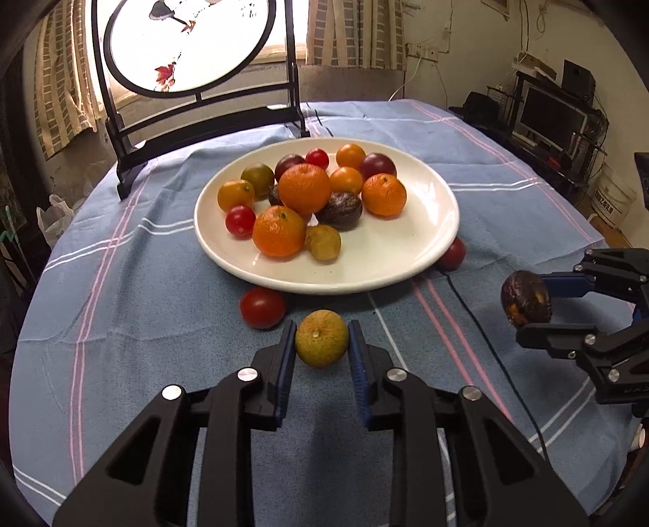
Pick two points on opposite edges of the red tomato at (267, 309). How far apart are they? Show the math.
Physical size: about 3.2 cm
Edges: (239, 303), (285, 314)
Apparent size = sqrt((285 - 239)^2 + (314 - 303)^2) = 47 px
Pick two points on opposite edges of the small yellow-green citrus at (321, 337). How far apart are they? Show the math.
Physical size: about 2.5 cm
Edges: (309, 314), (334, 363)
Apparent size = sqrt((334 - 309)^2 + (363 - 314)^2) = 55 px
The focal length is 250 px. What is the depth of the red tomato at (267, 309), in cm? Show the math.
Depth = focal length * physical size / apparent size = 250 * 3.2 / 47 = 17.0 cm
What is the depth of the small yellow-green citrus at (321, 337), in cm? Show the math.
Depth = focal length * physical size / apparent size = 250 * 2.5 / 55 = 11.4 cm
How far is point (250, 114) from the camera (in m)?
0.380
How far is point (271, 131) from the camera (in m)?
0.442
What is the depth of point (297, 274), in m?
0.189
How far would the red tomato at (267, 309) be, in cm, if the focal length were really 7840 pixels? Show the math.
Depth = focal length * physical size / apparent size = 7840 * 3.2 / 47 = 533.8 cm
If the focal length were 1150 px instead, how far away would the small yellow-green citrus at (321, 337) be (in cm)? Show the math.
Depth = focal length * physical size / apparent size = 1150 * 2.5 / 55 = 52.3 cm
